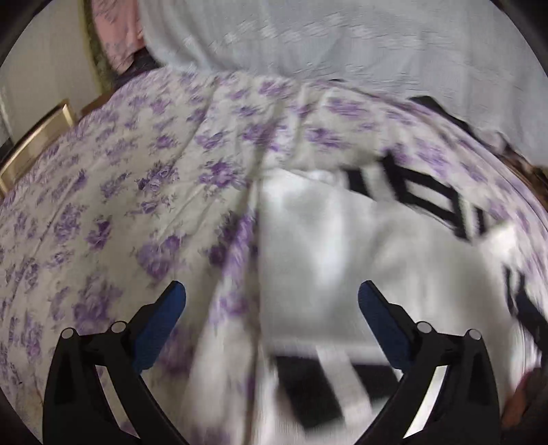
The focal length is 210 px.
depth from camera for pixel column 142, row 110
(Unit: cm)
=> ~37.0 cm
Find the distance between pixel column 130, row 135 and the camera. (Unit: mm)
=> ~302 mm
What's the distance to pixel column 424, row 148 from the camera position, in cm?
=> ~24.1 cm
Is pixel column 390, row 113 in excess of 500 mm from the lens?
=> no
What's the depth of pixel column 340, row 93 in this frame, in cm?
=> ~31.6 cm
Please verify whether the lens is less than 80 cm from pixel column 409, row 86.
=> yes
